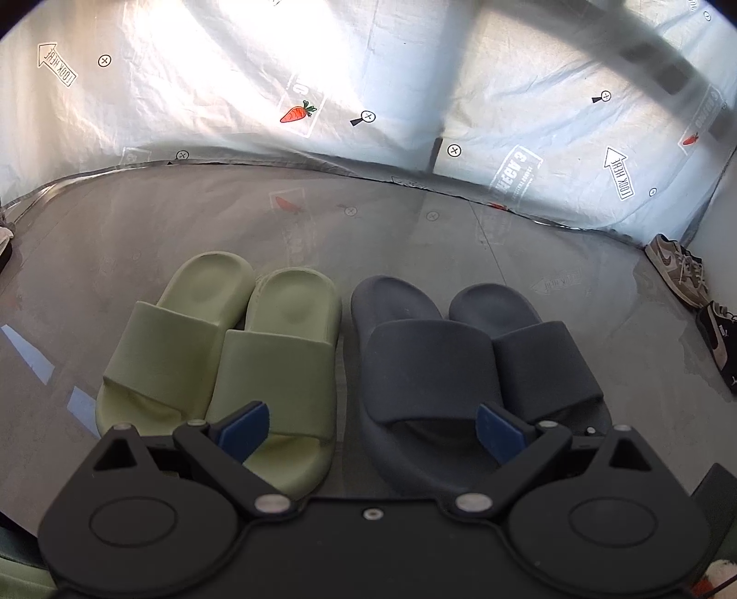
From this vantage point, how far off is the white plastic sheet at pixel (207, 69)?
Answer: ~482 millimetres.
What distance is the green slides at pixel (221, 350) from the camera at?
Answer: ~272 millimetres.
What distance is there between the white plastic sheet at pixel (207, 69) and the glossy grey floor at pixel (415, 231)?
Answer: ~530 millimetres.
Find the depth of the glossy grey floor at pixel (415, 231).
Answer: ~550 millimetres.
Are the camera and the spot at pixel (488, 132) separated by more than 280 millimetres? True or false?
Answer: True.
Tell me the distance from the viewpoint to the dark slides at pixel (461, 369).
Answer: ~253 millimetres.
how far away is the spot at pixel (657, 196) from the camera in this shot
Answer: ~654 millimetres.
